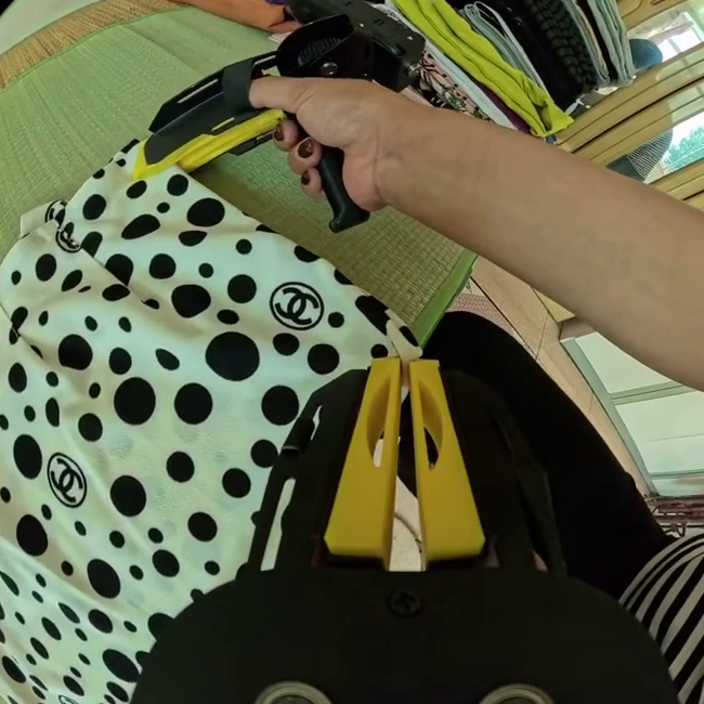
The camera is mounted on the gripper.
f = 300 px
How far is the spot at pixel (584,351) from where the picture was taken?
2140 millimetres
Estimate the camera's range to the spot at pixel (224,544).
276 millimetres
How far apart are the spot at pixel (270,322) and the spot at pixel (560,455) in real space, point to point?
449 millimetres
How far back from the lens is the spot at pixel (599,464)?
355 millimetres
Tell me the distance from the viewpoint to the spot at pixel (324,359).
346 millimetres
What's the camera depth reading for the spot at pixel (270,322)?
342 millimetres
